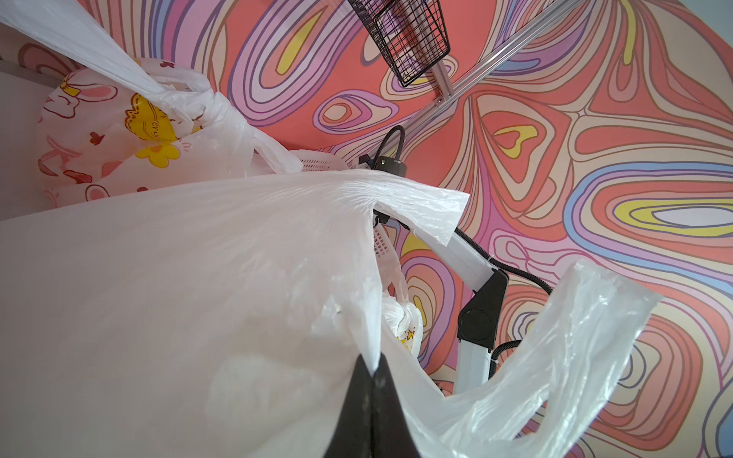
From where this photo was taken, how far away is the spot at 643,51?
Answer: 0.610 m.
From where this photo was taken, how far away is the spot at 105,133?
Answer: 0.278 m.
From where this photo was taken, how far away is the spot at 258,133?
Answer: 0.350 m.
From where this photo was taken, how far away is the spot at 373,79?
Answer: 0.653 m.
From where this photo was taken, how far away is the spot at 661,264?
Answer: 0.568 m.
From where this photo was taken, how far away is the spot at 368,108?
Answer: 0.735 m.
What's the camera's distance to the spot at 428,134?
Answer: 0.859 m.
